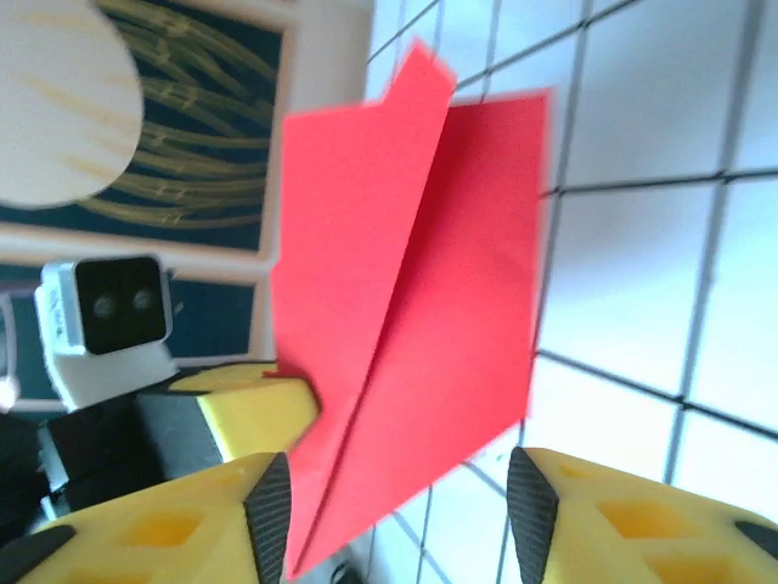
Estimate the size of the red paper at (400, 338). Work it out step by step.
Actual span ≈ 15.1 cm
Edge pixels: (389, 511), (419, 46)
Apparent span = √((419 − 389)² + (511 − 46)²) = 466 px
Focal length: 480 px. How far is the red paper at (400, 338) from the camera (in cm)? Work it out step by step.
Distance = focal length × actual span / apparent span = 480 × 15.1 / 466 = 15.6 cm
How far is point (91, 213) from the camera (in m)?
0.597
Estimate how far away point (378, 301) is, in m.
0.155
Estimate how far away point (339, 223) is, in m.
0.158
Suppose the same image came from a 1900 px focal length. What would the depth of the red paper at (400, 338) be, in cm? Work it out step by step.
Distance = focal length × actual span / apparent span = 1900 × 15.1 / 466 = 61.6 cm
